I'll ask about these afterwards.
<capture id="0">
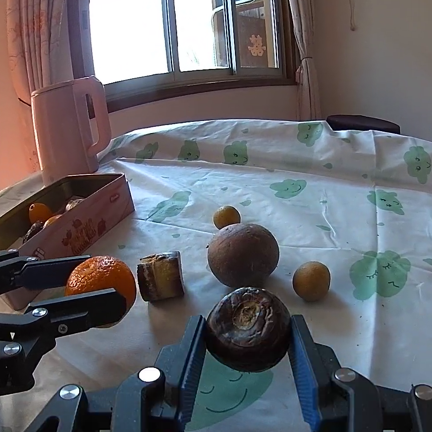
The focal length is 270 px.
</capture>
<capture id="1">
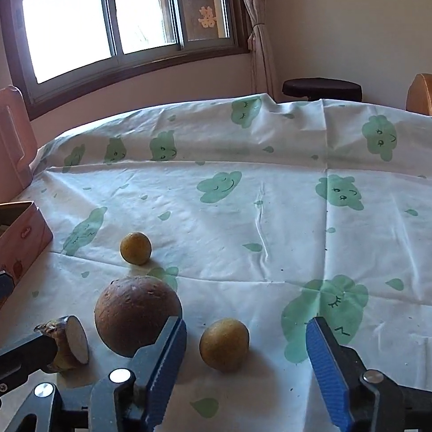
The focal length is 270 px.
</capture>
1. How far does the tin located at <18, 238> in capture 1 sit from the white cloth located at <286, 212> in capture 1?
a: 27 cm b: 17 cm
a
